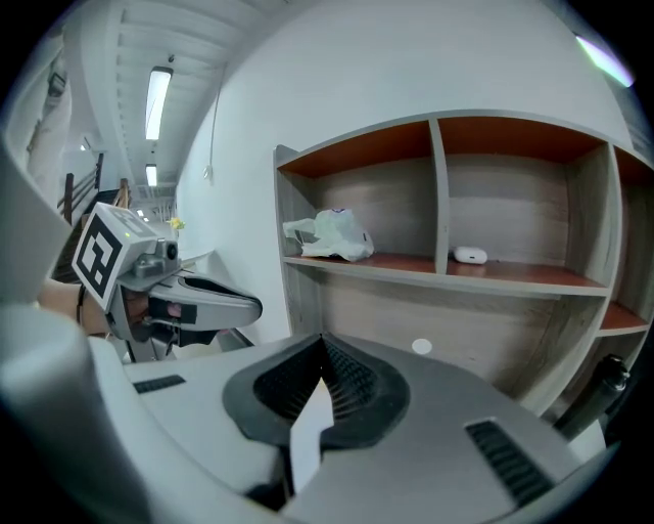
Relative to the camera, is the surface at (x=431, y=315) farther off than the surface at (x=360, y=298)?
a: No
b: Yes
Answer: a
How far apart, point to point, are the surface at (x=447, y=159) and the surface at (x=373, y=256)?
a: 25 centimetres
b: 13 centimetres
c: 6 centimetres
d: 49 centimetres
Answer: a
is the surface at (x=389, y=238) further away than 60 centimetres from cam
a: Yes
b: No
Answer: b
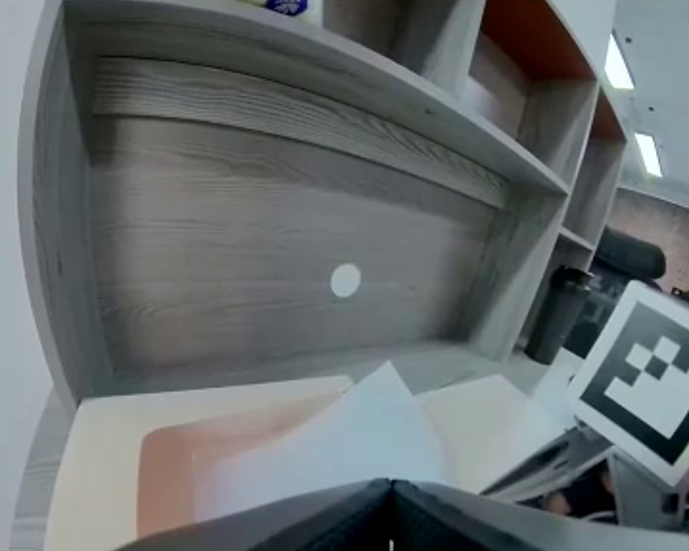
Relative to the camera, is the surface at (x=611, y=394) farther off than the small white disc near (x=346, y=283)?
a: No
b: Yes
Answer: a
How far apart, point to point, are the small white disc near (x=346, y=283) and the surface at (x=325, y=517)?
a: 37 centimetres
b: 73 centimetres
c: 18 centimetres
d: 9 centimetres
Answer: a
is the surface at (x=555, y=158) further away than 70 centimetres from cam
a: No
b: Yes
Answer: a
